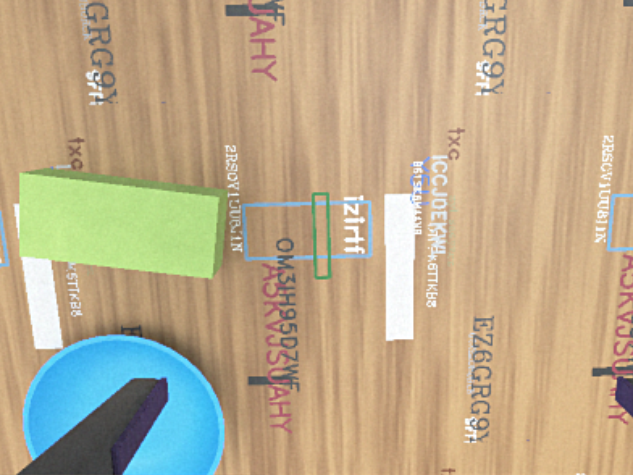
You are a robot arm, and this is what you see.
How far off is the block @ <121, 222> from whoever took this picture? -> 12.7 inches
Estimate depth: the point at <595, 372>. -> 14.5 inches
For this image, determine the depth of the bowl @ <107, 369>. -> 14.4 inches
In the actual world, the bowl @ <107, 369> is how far from the block @ <121, 222>? -> 3.9 inches
Give me the range from the camera to the point at <162, 362>. -> 14.2 inches
Compute the depth of the point at <75, 160> in camera coordinates. -> 13.7 inches
